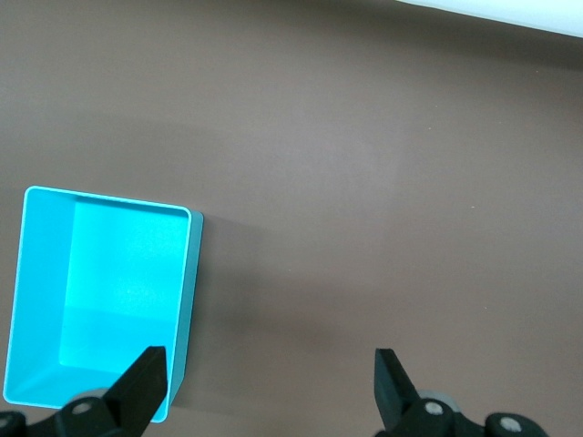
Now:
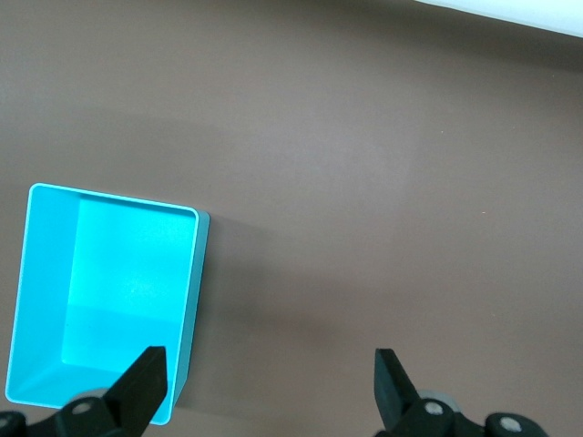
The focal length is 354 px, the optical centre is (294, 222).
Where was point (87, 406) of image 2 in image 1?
on the gripper
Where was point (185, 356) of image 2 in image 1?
[181, 355]
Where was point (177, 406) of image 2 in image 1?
[174, 404]
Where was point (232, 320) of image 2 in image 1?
[228, 318]
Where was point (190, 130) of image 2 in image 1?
[183, 132]
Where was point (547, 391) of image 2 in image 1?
[539, 382]
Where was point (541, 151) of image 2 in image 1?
[528, 146]
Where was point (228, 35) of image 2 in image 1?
[218, 38]
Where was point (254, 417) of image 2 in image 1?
[251, 414]
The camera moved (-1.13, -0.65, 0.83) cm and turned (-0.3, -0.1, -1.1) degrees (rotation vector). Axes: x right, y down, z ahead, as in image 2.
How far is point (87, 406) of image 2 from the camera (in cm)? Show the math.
Same point in image 1: it moves with the camera, so can't triangulate
Depth ≈ 10.5 cm
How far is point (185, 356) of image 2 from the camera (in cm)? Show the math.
Same point in image 1: (181, 355)
Lens distortion: small
Corrected for the turn = (181, 355) rotated by (0.3, 0.1, 1.1) degrees = (179, 351)
Parallax in x = 179 − 185 = -6 px, too small to triangulate
Depth ≈ 56.8 cm
